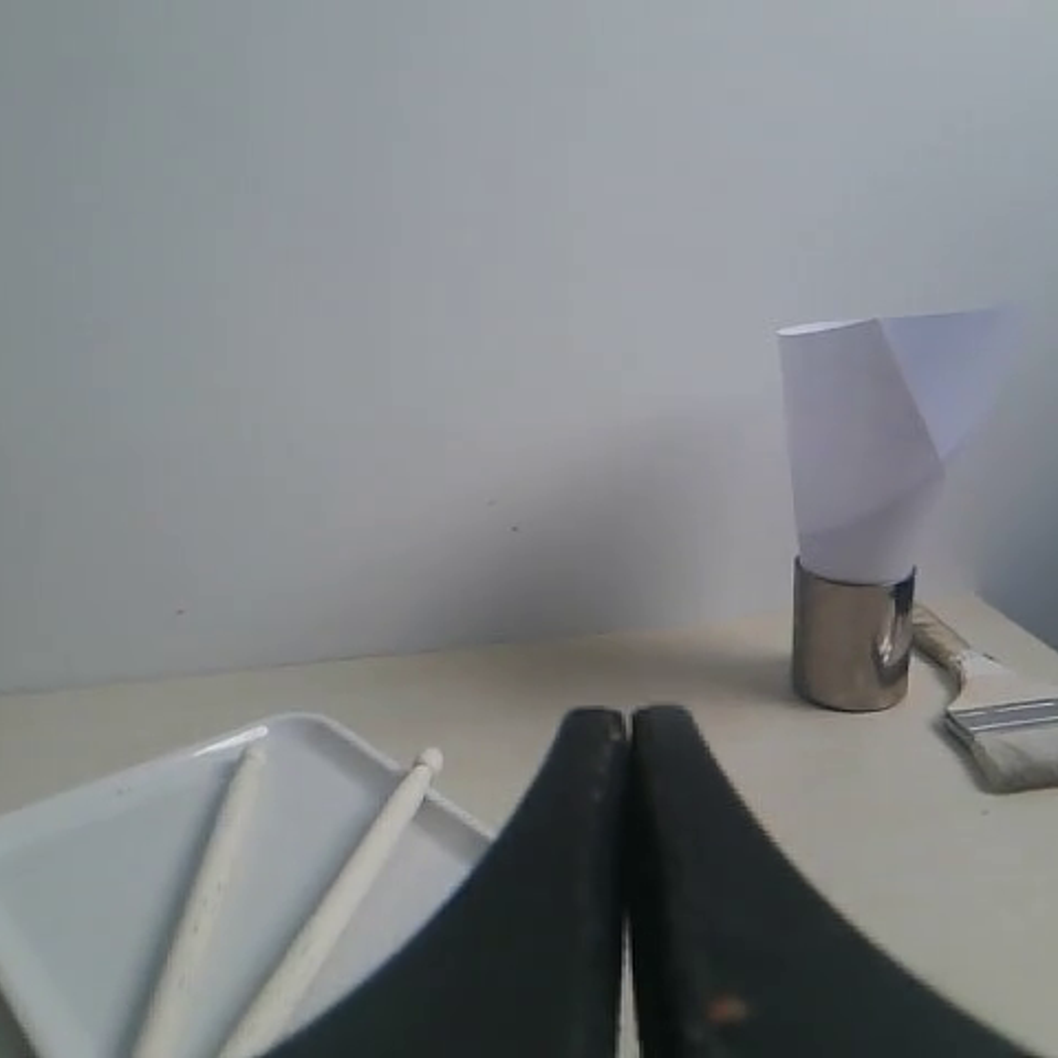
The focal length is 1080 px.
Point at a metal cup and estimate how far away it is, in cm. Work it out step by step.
Position in the image: (854, 631)
Opposite edges: (794, 637), (913, 637)
Apparent size = 913 - 794 = 119 px
True size ~ 6.8 cm
Depth = focal length * true size / apparent size = 1080 * 6.8 / 119 = 61.7 cm
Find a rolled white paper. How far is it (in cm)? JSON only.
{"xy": [880, 437], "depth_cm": 54.4}
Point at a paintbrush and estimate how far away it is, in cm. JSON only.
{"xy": [1041, 730], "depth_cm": 58.0}
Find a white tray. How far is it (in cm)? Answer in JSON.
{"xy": [38, 893], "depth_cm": 48.1}
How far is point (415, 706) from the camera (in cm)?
64.2
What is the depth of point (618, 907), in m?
0.094
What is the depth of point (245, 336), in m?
0.619
